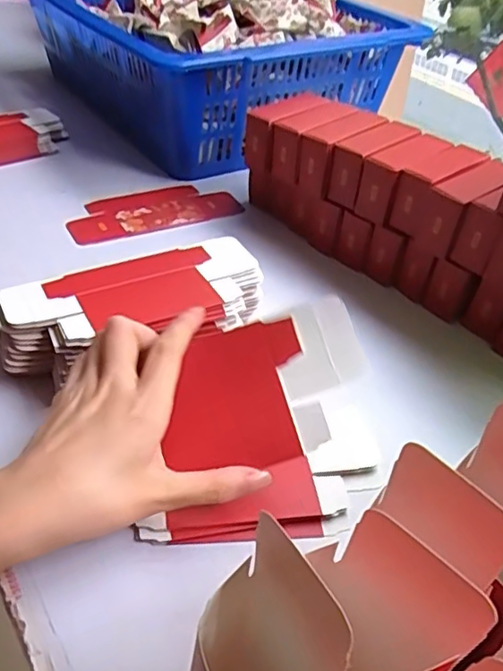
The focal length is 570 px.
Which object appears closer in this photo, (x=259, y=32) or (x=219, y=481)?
(x=219, y=481)

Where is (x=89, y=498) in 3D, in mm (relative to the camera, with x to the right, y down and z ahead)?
(-76, 77, 264)

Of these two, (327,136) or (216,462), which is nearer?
(216,462)

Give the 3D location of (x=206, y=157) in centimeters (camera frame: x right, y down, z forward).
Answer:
(-4.9, -18.9, 62.4)

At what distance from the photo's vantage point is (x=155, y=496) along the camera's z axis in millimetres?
281

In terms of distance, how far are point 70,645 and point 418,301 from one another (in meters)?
0.373

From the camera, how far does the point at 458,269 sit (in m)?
0.459

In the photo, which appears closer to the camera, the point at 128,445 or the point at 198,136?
the point at 128,445

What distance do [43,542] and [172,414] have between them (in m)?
0.087

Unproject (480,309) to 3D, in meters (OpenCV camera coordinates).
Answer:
(0.183, -0.021, 0.463)

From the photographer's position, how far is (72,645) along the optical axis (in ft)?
0.866

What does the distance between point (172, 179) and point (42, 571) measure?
0.448 metres

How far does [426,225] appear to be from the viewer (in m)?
0.468

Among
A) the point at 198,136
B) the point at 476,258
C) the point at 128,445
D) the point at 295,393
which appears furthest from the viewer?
the point at 198,136

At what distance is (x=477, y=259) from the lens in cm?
44.4

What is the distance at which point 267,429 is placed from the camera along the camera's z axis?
31.0 centimetres

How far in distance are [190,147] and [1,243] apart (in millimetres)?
302

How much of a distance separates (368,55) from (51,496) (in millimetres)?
611

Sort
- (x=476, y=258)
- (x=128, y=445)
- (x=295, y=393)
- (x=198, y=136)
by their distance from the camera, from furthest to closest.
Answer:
(x=198, y=136) > (x=476, y=258) > (x=295, y=393) > (x=128, y=445)

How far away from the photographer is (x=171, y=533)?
30.6 centimetres

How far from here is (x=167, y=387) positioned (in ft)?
0.976

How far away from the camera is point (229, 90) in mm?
583

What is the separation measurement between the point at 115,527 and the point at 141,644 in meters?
0.057
